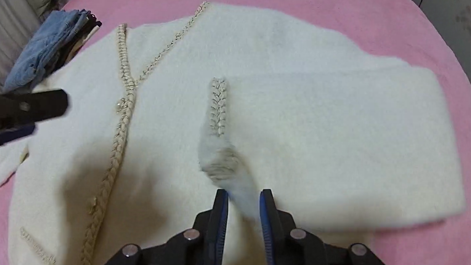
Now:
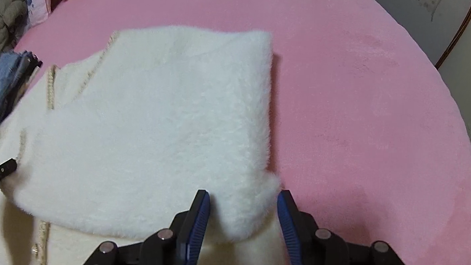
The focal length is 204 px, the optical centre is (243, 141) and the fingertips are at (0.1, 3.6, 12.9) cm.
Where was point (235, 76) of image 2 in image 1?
[330, 69]
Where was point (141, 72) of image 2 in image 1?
[241, 43]
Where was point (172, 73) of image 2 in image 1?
[274, 52]
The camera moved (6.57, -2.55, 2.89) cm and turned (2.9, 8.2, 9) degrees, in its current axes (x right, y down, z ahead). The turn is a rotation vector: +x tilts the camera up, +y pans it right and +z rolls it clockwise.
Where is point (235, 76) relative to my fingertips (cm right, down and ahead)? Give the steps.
Match in image 1: (330, 69)
Lens distortion: too large to triangulate
Depth: about 16.8 cm
Right of the camera: about -0.7 cm
Down from the camera: about -5.6 cm
Offset = (right, down, depth) - fingertips = (-0.7, -5.6, 16.8) - (0.1, 3.6, 12.9) = (-0.8, -9.2, 3.9) cm
Between the fingers? no
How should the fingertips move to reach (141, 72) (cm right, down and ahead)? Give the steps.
Match in image 1: (241, 43)
Lens distortion: too large to triangulate
Depth: about 20.5 cm
Right of the camera: about -11.8 cm
Down from the camera: about -8.0 cm
Offset = (right, down, depth) - fingertips = (-11.8, -8.0, 20.5) - (0.1, 3.6, 12.9) = (-11.9, -11.6, 7.6) cm
Between the fingers? no
